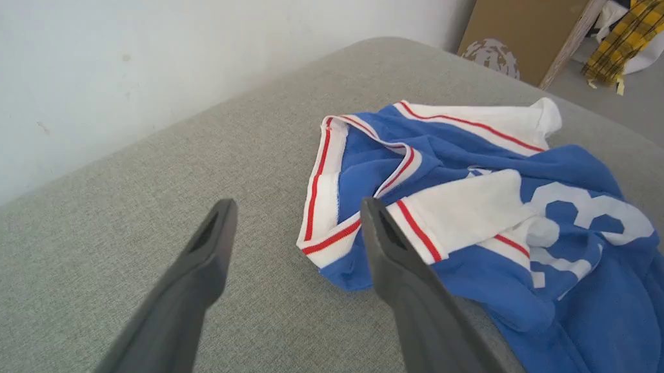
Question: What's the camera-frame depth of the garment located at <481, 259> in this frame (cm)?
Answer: 22.0

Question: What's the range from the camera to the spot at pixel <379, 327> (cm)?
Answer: 21.3

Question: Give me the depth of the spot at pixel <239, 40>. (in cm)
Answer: 46.4

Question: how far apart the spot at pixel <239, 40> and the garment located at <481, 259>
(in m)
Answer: 0.437

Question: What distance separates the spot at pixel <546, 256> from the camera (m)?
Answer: 0.245

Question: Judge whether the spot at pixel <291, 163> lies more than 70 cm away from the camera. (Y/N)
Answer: N

